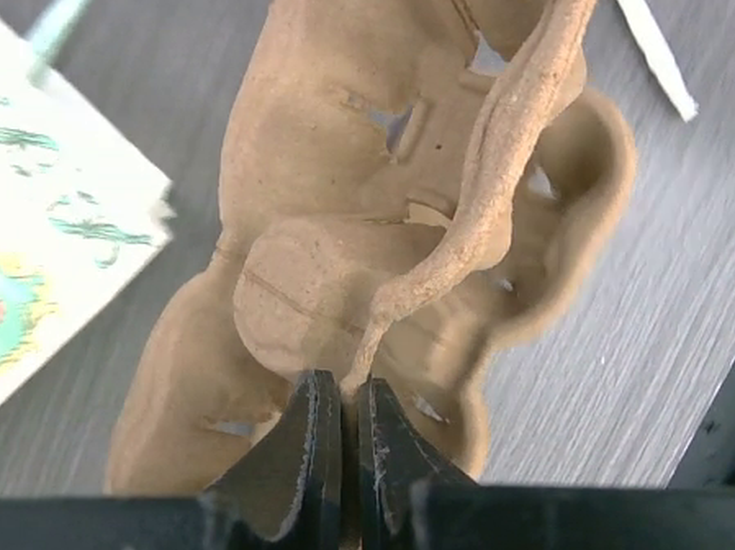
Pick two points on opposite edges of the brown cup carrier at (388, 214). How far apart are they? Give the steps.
True span ~ 10.4 cm
Endpoints: (223, 154), (577, 284)
Apparent span = sqrt((577 - 223)**2 + (284 - 154)**2) = 377 px
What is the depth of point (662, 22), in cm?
29.1
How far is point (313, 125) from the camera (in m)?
0.18
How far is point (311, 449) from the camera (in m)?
0.10
